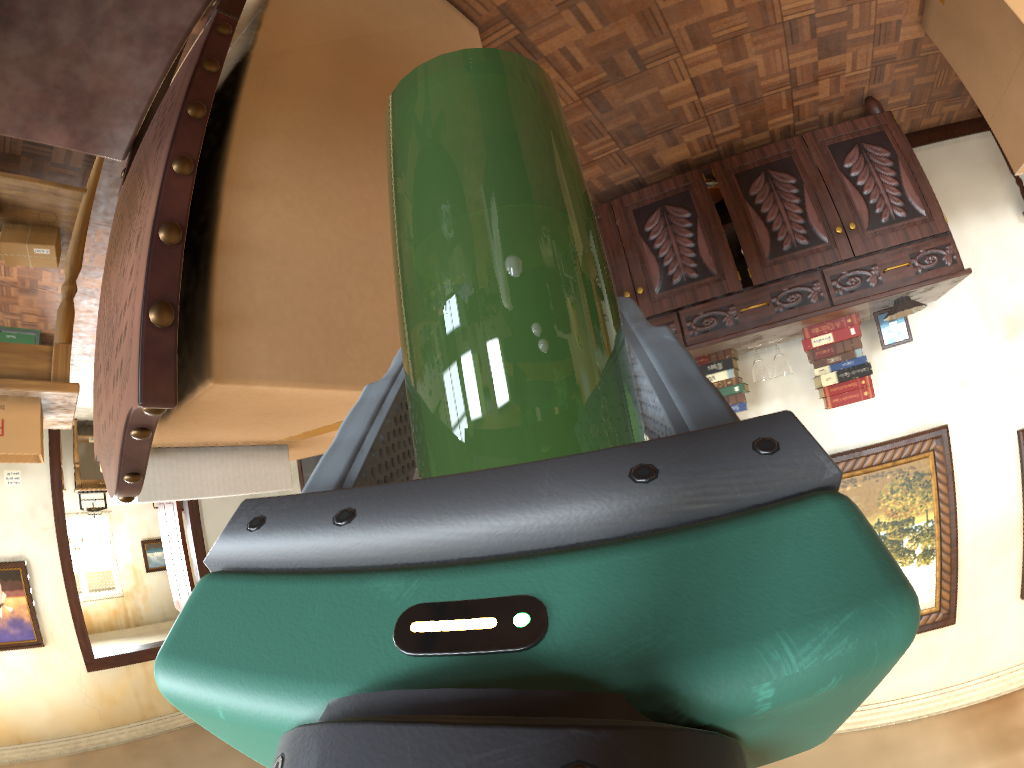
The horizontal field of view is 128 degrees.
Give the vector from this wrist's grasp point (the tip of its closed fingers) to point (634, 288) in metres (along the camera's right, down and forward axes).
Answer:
(0.462, -0.347, 1.492)

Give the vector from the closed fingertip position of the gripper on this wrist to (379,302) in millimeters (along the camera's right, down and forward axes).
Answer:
(-147, -72, 292)

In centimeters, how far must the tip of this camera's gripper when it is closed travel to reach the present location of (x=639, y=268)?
160.5

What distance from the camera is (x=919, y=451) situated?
52.97 inches

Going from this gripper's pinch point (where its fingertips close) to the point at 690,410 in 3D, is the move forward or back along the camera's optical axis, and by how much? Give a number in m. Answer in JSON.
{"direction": "back", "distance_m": 0.089}

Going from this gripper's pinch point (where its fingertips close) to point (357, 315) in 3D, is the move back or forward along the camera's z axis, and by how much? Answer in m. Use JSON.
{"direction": "forward", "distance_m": 0.262}

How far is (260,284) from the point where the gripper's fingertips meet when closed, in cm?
29.1

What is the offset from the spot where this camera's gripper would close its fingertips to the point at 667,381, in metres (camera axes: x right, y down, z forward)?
(0.035, 0.015, -0.075)

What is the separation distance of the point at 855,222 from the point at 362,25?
1568mm

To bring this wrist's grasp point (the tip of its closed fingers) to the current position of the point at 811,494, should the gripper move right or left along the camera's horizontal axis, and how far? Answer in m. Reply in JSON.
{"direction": "right", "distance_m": 0.039}

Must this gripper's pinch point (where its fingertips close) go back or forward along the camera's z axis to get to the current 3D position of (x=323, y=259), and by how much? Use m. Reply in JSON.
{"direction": "forward", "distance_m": 0.237}

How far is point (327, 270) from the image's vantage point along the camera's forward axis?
1.391ft

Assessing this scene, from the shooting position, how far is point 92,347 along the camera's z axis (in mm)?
2150

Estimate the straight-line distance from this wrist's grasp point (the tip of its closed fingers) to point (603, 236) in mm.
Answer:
1702

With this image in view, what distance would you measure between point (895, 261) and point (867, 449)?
78.5cm

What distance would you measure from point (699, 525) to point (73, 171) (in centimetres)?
181.6

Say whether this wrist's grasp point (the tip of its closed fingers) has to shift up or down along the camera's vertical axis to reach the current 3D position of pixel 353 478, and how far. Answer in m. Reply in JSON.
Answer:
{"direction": "down", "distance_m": 0.039}

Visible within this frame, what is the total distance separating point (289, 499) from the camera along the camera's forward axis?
8.1 cm

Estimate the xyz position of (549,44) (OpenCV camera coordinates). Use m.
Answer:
(0.103, -0.929, 1.014)

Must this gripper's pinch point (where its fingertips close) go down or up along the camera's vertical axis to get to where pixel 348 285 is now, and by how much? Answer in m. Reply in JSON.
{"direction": "up", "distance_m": 0.085}
